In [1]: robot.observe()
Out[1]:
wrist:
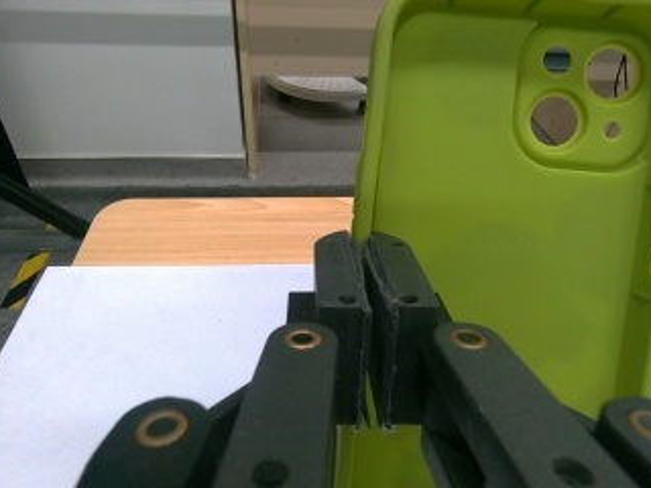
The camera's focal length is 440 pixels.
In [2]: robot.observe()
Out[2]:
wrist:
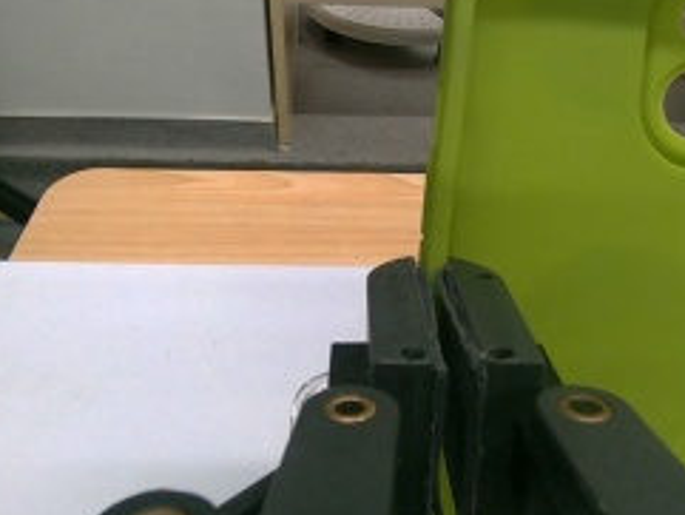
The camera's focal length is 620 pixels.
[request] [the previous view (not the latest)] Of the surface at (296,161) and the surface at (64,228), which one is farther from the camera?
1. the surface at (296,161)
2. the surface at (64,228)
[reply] 1.
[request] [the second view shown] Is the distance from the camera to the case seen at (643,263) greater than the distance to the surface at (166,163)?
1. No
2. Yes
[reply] 1.
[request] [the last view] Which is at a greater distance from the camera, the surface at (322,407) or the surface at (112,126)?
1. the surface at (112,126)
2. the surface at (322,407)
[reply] 1.
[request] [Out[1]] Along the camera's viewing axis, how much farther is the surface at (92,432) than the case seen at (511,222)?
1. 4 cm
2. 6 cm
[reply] 1.
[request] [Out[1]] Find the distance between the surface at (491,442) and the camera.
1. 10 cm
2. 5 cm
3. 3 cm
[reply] 2.
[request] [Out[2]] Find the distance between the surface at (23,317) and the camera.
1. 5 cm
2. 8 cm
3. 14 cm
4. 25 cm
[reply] 4.
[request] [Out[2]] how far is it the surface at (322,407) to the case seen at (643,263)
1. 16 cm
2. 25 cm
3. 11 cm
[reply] 3.
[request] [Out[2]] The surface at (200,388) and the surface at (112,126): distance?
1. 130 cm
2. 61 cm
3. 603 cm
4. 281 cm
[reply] 1.
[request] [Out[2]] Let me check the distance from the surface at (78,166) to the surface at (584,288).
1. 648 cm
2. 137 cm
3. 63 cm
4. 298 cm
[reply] 2.
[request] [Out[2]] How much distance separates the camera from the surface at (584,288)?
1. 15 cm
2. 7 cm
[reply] 1.
